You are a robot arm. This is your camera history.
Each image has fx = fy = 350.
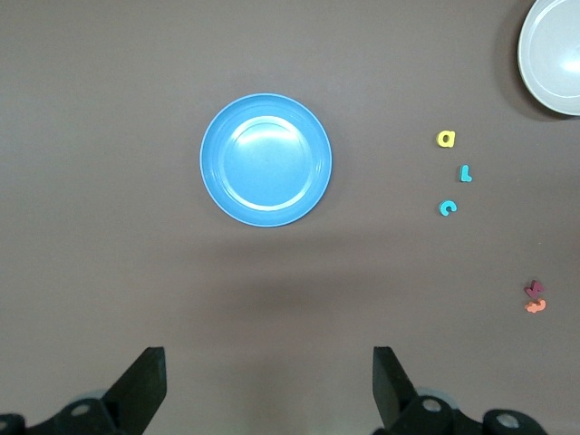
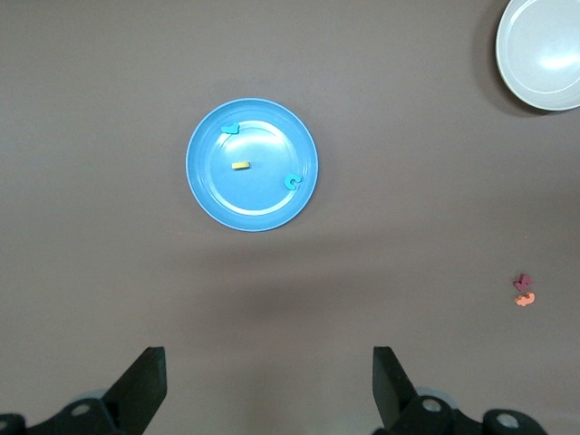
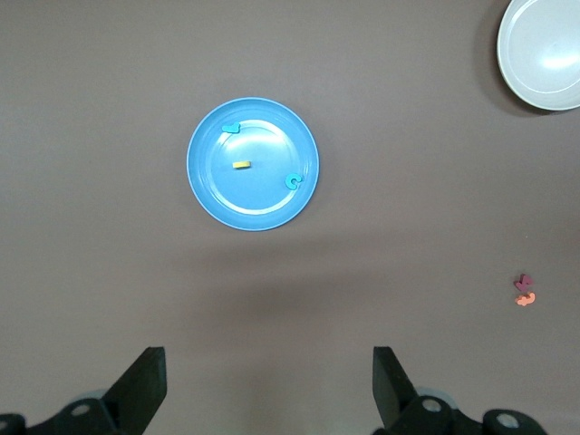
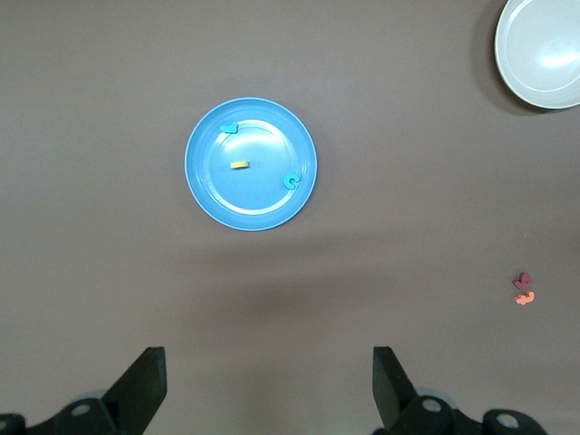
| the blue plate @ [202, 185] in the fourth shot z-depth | 535 millimeters |
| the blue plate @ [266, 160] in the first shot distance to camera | 541 millimeters |
